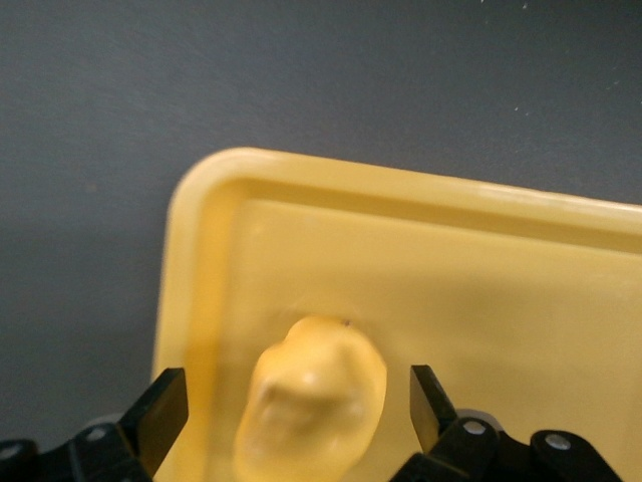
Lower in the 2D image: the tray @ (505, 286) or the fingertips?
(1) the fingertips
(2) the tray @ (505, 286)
1
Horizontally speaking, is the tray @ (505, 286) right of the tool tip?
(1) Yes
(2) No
1
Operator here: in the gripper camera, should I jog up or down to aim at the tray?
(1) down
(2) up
2
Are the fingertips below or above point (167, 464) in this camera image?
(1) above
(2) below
1
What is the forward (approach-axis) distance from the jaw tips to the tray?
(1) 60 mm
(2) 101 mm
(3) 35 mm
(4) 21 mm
1
